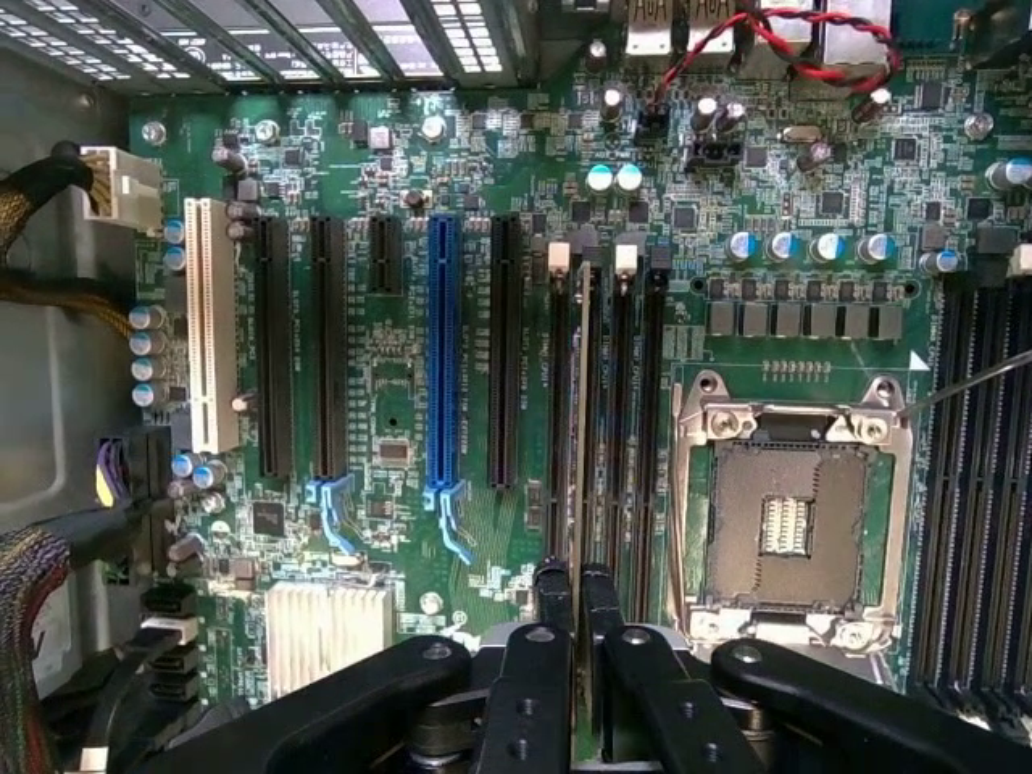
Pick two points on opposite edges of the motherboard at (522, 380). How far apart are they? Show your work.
Actual size ≈ 26.8 cm
Endpoints: (139, 389), (934, 371)
Size in pixels = sqrt((934 - 139)^2 + (389 - 371)^2) = 795 px
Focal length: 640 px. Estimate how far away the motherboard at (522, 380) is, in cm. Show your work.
Depth = focal length * actual size / size in pixels = 640 * 26.8 / 795 = 21.6 cm
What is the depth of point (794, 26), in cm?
17.2
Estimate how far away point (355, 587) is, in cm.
22.6
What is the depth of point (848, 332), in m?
0.197
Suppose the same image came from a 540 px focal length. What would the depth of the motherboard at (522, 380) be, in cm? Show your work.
Depth = focal length * actual size / size in pixels = 540 * 26.8 / 795 = 18.2 cm
